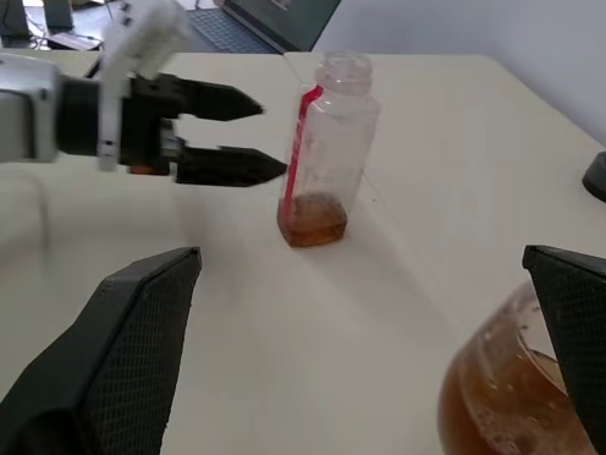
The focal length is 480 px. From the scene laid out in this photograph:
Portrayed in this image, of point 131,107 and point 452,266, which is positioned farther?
point 452,266

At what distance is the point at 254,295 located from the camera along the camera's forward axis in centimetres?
35.4

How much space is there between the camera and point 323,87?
32.3 centimetres

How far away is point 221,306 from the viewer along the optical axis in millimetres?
341

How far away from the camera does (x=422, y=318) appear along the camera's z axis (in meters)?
0.364

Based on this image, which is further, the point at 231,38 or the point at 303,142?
the point at 231,38

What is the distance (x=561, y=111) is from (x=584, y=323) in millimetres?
737

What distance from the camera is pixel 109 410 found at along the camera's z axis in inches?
2.47

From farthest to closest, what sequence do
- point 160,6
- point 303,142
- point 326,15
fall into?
point 326,15
point 303,142
point 160,6

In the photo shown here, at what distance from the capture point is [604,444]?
0.075m

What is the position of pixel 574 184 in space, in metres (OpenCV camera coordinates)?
(0.318, -0.051, 0.553)

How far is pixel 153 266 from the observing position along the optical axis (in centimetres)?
8.4

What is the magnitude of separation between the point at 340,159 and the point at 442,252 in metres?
0.140

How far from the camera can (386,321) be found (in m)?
0.357

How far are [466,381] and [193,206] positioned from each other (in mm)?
295

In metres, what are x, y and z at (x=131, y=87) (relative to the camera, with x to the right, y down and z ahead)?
(-0.100, -0.082, 0.282)

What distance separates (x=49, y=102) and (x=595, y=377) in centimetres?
29.3
